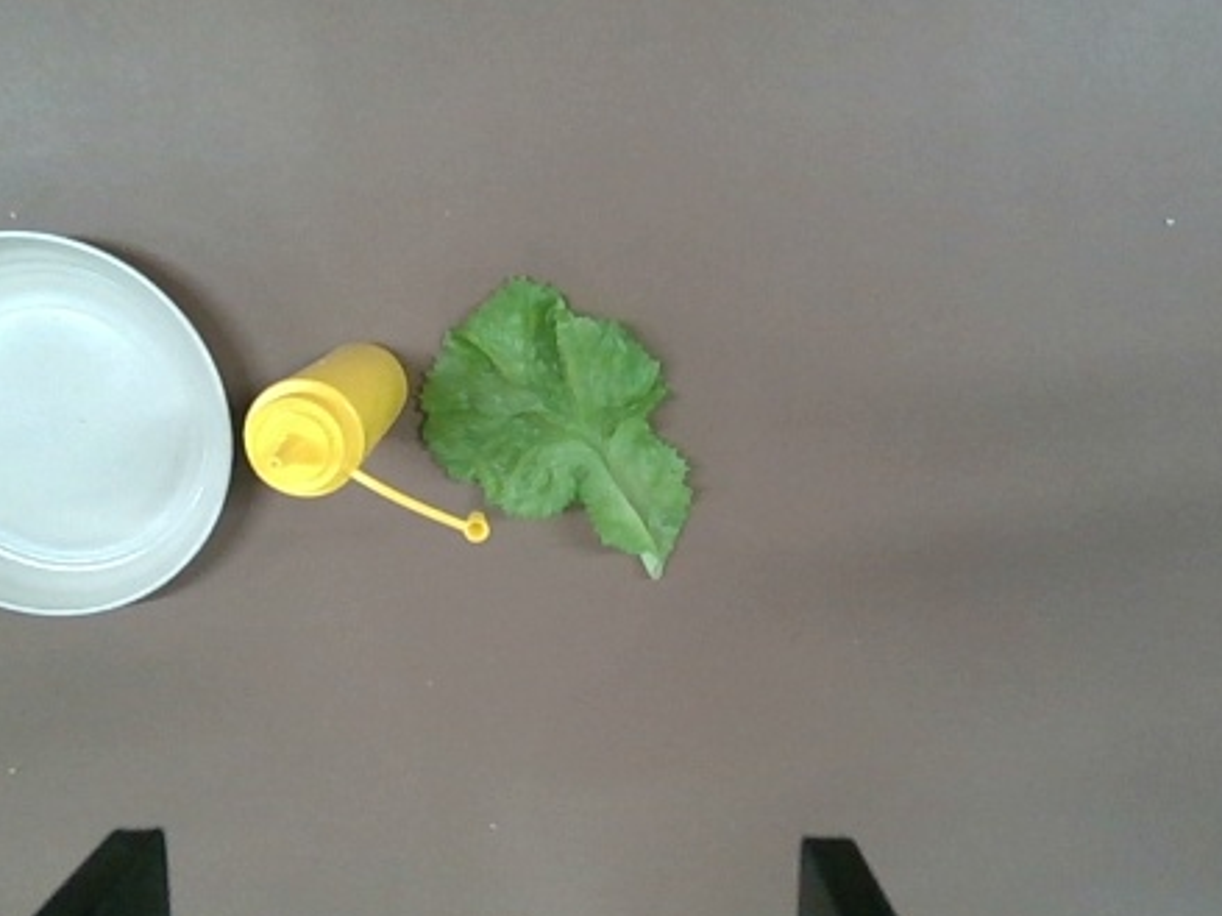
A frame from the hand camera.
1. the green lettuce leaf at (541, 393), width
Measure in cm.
About 14.0 centimetres.
